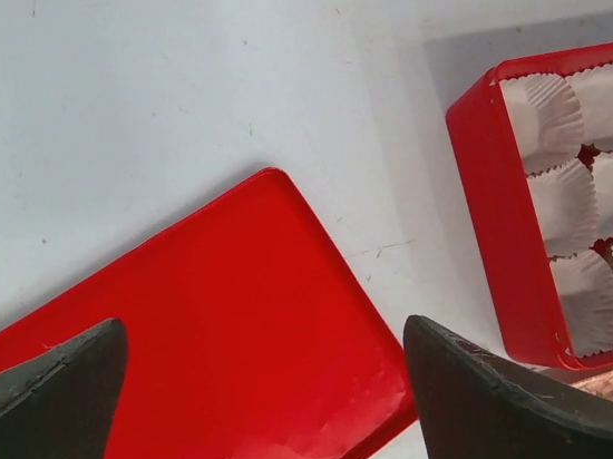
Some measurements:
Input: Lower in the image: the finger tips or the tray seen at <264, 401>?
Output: The tray seen at <264, 401>.
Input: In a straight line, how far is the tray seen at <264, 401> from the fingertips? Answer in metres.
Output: About 0.188 metres.
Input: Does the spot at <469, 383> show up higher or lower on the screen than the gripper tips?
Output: Lower.
